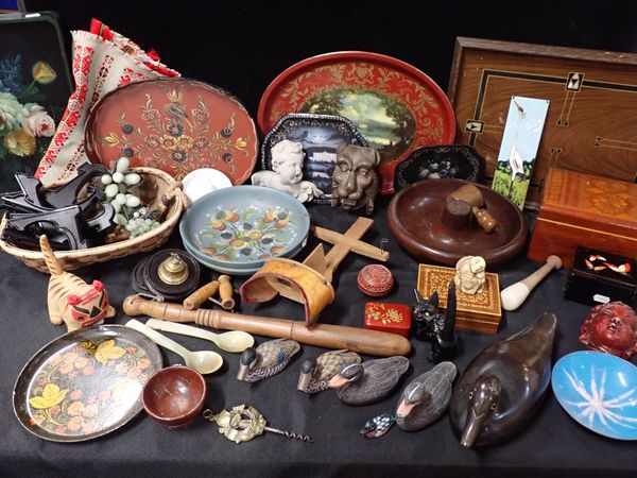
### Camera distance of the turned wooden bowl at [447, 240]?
Somewhere near 1.39 m.

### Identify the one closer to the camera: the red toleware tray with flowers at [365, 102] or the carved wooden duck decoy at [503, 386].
the carved wooden duck decoy

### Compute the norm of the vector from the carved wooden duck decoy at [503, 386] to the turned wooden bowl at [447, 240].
Looks like 0.31 m.

